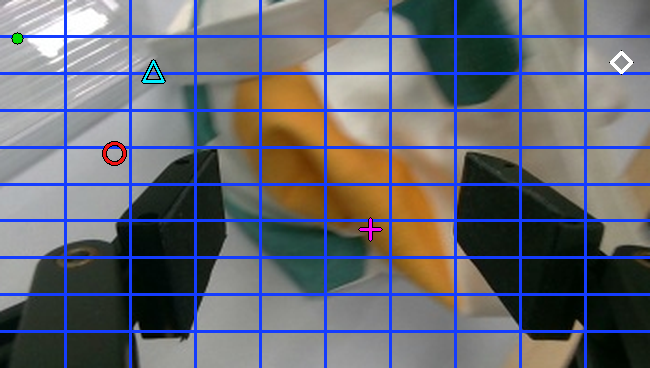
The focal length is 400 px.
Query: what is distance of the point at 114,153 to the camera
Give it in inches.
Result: 9.4 inches
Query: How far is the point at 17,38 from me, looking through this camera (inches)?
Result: 10.8 inches
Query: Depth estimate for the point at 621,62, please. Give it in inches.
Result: 13.2 inches
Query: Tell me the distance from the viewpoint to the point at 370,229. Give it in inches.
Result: 6.4 inches
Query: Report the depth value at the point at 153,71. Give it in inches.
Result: 10.7 inches
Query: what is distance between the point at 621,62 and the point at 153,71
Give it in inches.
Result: 14.4 inches
